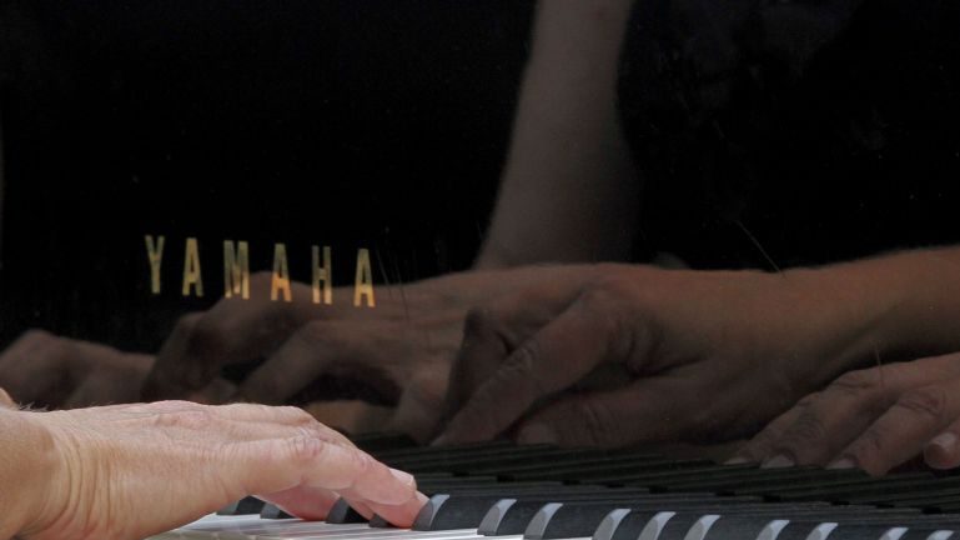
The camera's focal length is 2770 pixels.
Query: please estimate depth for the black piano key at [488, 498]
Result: 960 mm
